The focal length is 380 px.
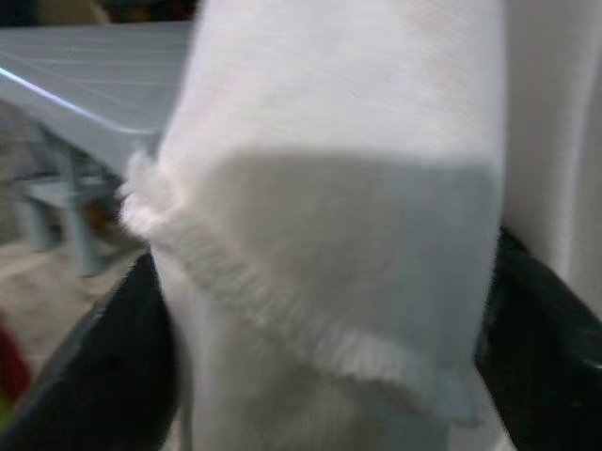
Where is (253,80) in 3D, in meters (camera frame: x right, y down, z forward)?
(-0.008, -0.022, 0.060)

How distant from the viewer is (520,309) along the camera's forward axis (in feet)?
0.224

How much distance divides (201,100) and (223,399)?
0.159 feet

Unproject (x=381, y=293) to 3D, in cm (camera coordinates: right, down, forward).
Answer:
(1.1, 1.0, 5.8)

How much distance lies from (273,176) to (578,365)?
0.175ft

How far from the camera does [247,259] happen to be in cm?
5.8

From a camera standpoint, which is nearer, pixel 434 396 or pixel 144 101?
pixel 434 396

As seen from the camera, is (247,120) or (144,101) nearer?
(247,120)

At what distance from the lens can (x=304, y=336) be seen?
0.185ft

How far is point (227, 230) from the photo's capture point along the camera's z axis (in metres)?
0.059

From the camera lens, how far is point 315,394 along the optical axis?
58 millimetres

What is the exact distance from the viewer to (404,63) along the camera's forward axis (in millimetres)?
57

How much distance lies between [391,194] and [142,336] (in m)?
0.046

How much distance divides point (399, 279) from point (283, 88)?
0.111 ft

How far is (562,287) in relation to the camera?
0.068 m

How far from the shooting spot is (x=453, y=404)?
62 mm

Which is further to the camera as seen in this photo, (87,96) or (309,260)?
(87,96)

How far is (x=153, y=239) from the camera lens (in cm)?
6.1

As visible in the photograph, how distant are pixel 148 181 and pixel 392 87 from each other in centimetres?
4.2

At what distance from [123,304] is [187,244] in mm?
18

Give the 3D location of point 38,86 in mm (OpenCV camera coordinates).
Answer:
(-278, -142, 397)
